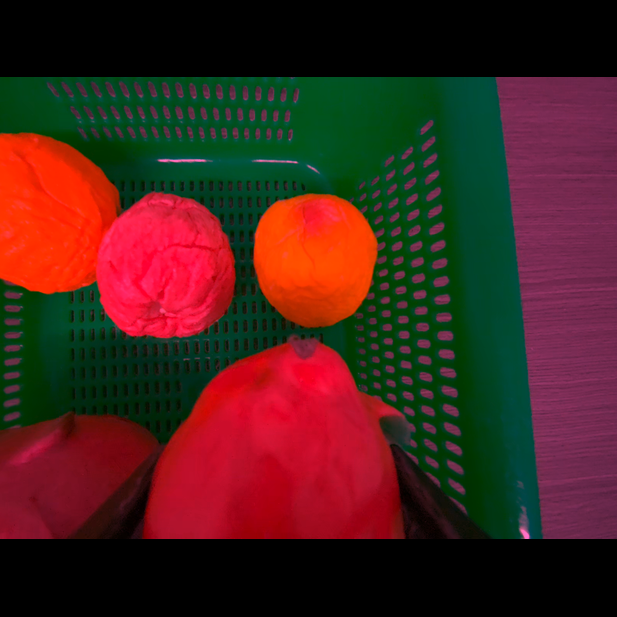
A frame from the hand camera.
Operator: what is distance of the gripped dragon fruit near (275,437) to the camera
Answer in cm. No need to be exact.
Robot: 6 cm.
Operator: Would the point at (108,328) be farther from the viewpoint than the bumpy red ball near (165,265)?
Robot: Yes.
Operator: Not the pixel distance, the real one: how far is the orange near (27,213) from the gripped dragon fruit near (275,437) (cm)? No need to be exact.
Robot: 14 cm.
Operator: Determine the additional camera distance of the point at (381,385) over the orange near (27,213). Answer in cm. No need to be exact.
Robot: 6 cm.
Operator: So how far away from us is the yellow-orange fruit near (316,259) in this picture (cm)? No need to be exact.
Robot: 12 cm.
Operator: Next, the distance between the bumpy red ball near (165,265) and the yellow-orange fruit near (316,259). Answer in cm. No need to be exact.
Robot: 7 cm.
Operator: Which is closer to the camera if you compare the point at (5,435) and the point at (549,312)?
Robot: The point at (5,435).
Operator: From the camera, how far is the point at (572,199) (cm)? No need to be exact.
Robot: 23 cm.
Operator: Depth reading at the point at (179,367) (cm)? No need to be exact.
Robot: 17 cm.
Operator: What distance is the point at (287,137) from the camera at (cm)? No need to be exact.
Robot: 17 cm.
